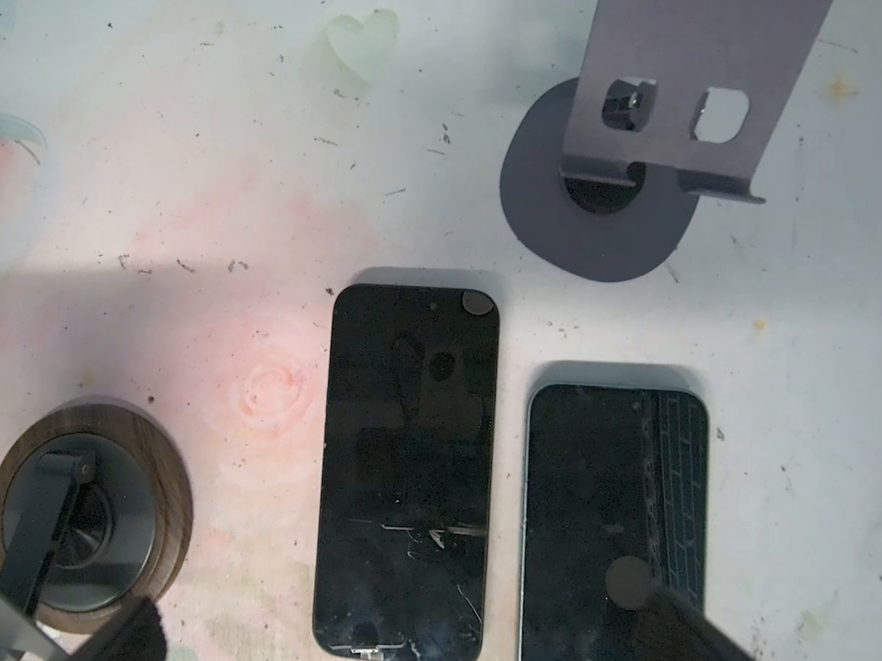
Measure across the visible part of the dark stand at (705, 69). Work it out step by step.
Actual size ~ 6.0 cm
Opposite edges: (593, 24), (786, 101)
Size in the image = sqrt((786 - 593)**2 + (101 - 24)**2) = 208 px
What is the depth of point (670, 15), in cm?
13.7
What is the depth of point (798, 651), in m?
0.198
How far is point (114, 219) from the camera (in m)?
0.236
